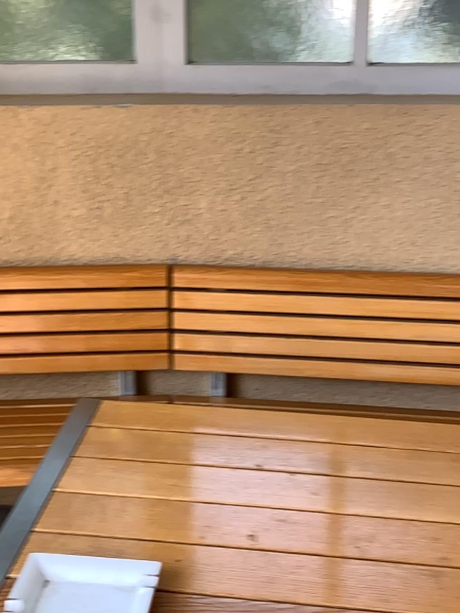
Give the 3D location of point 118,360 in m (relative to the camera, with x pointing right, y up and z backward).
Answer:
(-0.32, -0.15, -2.57)

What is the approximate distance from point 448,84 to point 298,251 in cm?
62

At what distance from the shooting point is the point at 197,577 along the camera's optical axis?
134 centimetres

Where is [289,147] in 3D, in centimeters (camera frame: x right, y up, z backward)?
(16, 43, -241)

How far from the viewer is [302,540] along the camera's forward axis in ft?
4.68

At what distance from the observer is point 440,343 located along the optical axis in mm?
2467

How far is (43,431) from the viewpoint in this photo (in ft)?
7.65

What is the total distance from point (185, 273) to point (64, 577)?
1279 millimetres

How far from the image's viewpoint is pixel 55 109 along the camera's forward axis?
7.78 ft

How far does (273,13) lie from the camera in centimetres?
245

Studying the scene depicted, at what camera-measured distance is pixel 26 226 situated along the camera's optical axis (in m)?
2.50

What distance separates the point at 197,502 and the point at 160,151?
3.89ft

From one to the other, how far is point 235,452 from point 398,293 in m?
0.93

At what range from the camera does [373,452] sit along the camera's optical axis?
1.68m

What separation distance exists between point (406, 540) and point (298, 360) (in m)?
1.14

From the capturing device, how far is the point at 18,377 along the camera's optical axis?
2.58 meters

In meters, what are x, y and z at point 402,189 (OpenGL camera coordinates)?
(0.47, 0.32, -2.42)
